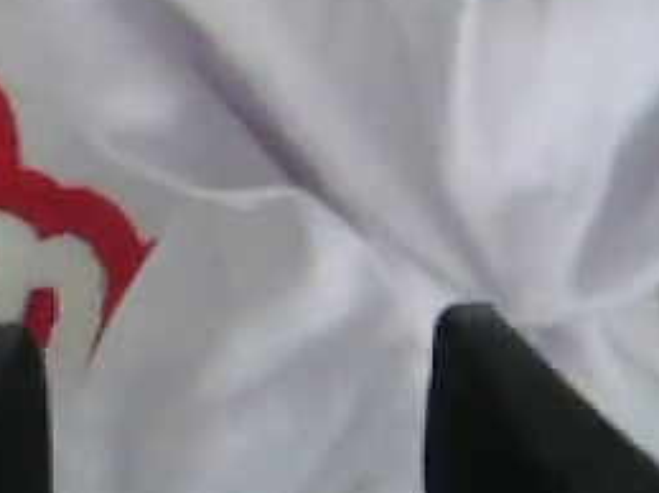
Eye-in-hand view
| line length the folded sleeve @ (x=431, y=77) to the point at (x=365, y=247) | 3.4 centimetres |
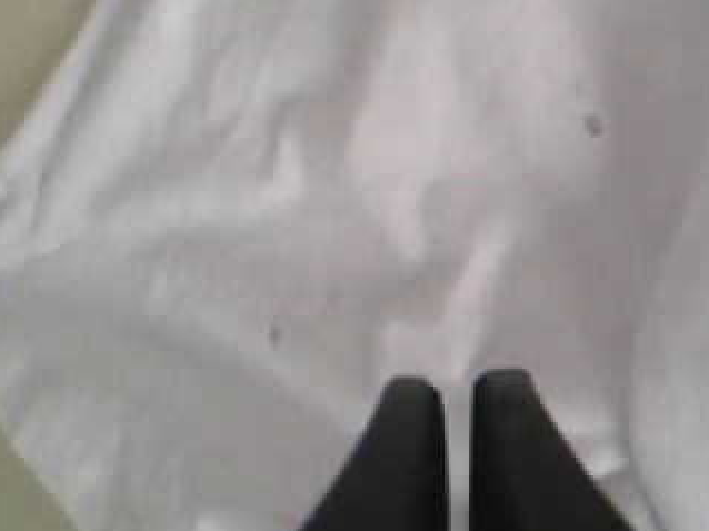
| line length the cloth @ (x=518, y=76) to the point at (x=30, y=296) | 20.0 centimetres |
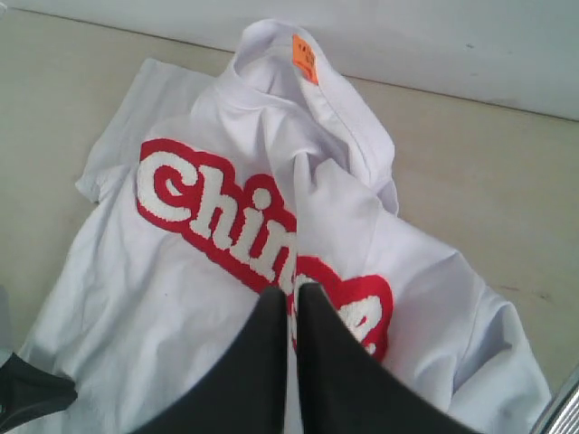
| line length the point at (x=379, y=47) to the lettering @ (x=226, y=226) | 18.1 centimetres |
